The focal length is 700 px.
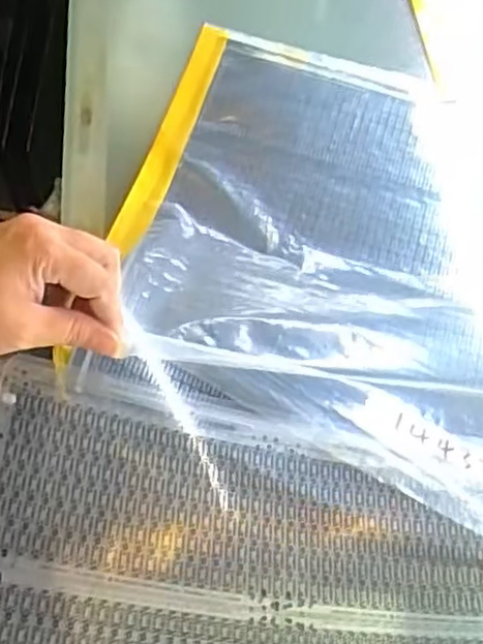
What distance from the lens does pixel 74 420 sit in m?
0.385

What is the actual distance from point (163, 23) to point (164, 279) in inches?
14.01

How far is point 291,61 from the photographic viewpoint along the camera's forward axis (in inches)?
27.73

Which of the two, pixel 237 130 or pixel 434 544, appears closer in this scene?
pixel 434 544

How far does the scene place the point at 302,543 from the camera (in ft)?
1.330

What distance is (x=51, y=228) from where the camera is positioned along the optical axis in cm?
38.9

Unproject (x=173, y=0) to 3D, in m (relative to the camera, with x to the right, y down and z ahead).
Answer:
(-0.070, -0.330, 0.756)

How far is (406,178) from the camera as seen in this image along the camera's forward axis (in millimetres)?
642

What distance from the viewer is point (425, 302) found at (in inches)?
22.70

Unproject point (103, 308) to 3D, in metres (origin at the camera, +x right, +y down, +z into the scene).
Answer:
(-0.077, -0.007, 0.396)

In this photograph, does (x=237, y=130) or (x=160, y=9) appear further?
(x=160, y=9)

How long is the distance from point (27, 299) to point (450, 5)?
23.24 inches

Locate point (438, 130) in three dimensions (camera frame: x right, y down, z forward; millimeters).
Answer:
(184, -178, 673)

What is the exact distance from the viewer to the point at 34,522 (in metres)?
0.344

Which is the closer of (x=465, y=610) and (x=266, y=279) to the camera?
(x=465, y=610)

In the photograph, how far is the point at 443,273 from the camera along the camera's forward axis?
1.967 feet

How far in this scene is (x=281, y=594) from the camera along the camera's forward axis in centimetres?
38.5

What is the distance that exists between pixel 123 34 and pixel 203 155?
187mm

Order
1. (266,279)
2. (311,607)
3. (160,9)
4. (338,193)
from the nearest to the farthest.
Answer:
(311,607) → (266,279) → (338,193) → (160,9)

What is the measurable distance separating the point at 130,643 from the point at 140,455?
102 millimetres

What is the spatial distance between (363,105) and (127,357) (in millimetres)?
391

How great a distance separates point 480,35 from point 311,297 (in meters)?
0.374

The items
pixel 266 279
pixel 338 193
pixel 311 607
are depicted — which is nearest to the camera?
pixel 311 607
